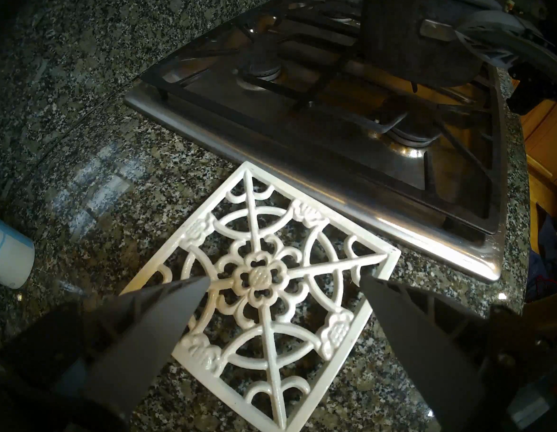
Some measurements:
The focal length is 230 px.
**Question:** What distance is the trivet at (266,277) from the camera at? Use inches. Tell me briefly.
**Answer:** Looking through the camera, the trivet at (266,277) is about 7.1 inches away.

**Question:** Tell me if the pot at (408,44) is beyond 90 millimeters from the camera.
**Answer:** Yes

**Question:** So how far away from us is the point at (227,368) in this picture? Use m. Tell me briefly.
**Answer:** Looking through the camera, the point at (227,368) is about 0.160 meters away.

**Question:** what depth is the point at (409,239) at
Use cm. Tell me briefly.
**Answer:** From the viewpoint of this photo, the point at (409,239) is 20.8 centimeters away.

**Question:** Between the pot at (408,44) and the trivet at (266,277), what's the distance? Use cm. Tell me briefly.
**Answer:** Going straight from the pot at (408,44) to the trivet at (266,277) covers 24.4 centimeters.

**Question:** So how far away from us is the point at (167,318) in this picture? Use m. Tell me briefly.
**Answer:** The point at (167,318) appears at a camera distance of 0.083 meters.

